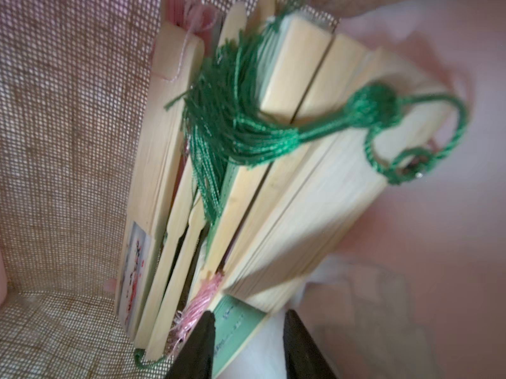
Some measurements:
**Question:** Are you pointing at the pink tassel at (196, 305) closely enough that the miss is under 21 mm? True or false?
**Answer:** false

**Question:** What's the fingertip-to-target distance if the target is the green-leafed fan at (233, 327)? [mm]
**Answer:** 19

**Question:** Is the pink tassel at (196, 305) beyond where the jaws end up after a 30 mm advance along their pointing direction? True or false?
**Answer:** false

